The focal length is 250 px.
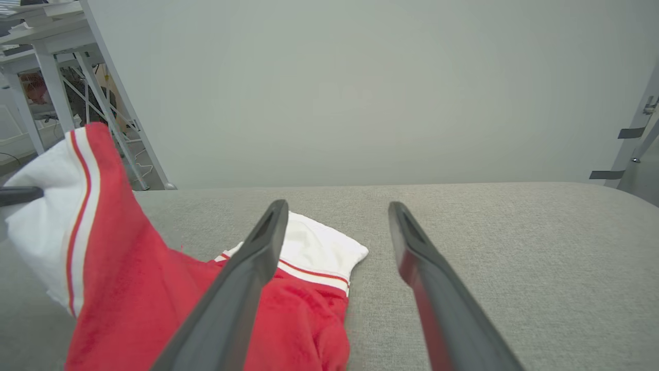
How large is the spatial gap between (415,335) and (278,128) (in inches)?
19.75

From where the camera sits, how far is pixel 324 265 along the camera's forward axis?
246 millimetres

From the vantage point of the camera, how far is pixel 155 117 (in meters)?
0.661

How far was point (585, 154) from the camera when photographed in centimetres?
45.6

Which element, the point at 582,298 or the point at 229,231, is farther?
the point at 229,231

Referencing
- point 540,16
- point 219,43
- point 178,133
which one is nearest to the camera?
point 540,16

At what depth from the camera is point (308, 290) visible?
0.726ft

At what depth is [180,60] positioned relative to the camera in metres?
0.563

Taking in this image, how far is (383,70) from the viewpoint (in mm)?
473

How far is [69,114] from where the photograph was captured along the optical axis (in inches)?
35.08

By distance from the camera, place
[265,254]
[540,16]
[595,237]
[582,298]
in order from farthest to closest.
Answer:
[540,16], [595,237], [582,298], [265,254]

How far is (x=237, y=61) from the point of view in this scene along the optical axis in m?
0.533

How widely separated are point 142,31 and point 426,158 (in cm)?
68.5

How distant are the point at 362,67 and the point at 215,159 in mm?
447

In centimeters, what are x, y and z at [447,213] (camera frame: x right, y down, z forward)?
(14.7, 3.6, 31.2)

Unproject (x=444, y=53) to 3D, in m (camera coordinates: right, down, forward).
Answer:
(0.202, -0.227, 0.435)

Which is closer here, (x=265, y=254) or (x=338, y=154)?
(x=265, y=254)

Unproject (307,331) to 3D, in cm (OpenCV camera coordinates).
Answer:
(-1.5, 10.7, 18.2)

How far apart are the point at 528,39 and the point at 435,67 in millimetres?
144

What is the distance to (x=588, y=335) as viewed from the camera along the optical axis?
0.570 feet

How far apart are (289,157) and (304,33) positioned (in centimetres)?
26.9

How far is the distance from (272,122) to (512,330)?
542 millimetres
